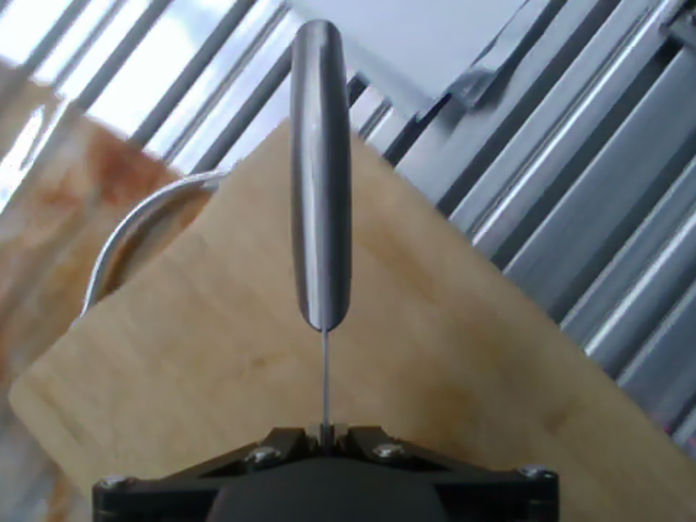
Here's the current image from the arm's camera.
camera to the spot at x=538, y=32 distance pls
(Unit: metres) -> roughly 0.351 metres
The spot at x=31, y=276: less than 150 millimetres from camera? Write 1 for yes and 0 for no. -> 0
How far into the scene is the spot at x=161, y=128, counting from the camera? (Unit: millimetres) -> roughly 355 millimetres
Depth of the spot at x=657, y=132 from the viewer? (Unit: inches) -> roughly 13.5 inches
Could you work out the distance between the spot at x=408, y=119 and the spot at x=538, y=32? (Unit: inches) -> roughly 3.3 inches
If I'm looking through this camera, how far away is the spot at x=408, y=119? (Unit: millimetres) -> roughly 352 millimetres
